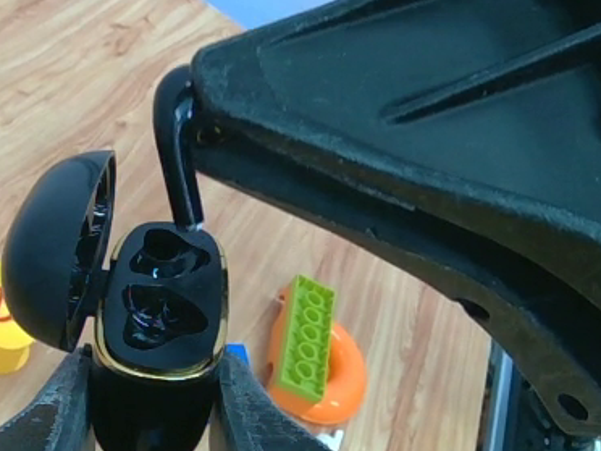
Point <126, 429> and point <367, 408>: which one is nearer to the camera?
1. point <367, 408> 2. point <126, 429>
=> 2
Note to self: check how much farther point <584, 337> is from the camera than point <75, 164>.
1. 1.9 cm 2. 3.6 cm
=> 2
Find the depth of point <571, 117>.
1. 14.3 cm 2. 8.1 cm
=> 1
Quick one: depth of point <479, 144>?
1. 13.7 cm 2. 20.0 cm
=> 1
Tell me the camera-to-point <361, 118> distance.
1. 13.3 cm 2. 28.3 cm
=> 1
